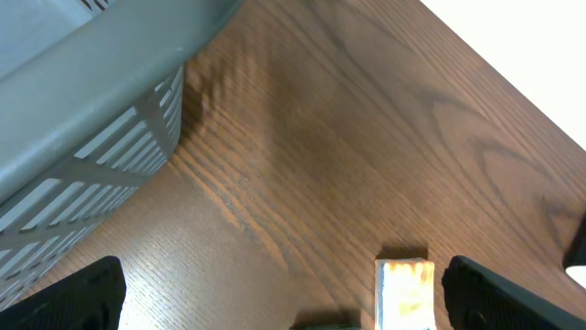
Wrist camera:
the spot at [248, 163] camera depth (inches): 13.4
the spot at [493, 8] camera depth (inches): 14.7
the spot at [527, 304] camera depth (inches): 2.6
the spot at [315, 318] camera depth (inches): 13.1
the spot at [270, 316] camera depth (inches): 12.7
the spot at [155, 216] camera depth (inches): 12.4
